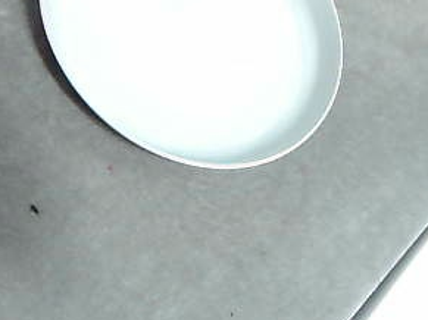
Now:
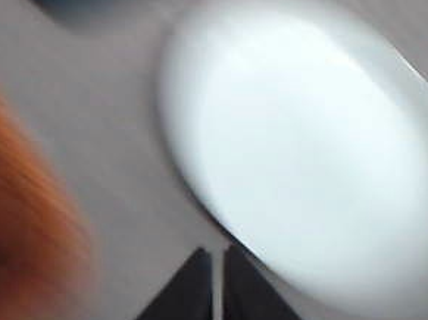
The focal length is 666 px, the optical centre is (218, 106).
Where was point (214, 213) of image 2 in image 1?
[78, 90]
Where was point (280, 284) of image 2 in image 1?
[151, 164]
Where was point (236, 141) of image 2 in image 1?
[105, 11]
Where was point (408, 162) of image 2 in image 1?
[287, 40]
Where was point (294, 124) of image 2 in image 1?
out of view
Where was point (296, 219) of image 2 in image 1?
[170, 97]
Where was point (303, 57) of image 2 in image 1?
out of view
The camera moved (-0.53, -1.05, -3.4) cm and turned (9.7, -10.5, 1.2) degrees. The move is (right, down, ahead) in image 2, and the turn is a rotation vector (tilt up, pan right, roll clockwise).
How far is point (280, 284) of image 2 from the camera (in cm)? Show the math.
Match in image 1: (151, 164)
Lens distortion: small
With the camera's turn undone = (151, 164) rotated by (-9.7, 10.5, -1.2) degrees = (276, 281)
Shift in x = 276 - 280 = -4 px, too small to triangulate
Depth by eye: about 38.2 cm
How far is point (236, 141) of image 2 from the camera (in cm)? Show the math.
Match in image 1: (105, 11)
Lens distortion: small
With the camera's turn undone = (105, 11) rotated by (-9.7, 10.5, -1.2) degrees = (228, 126)
Shift in y = 126 - 141 = -15 px
Pixels from centre = 126 - 106 = 20 px
Depth = (focal length * move down - pixels from centre * move ahead) / shift = (666 * (-1.05) - 20 * (-3.4)) / (-15) = (-699.3 - (-68)) / (-15) = -631.3 / (-15) = 42.1 cm
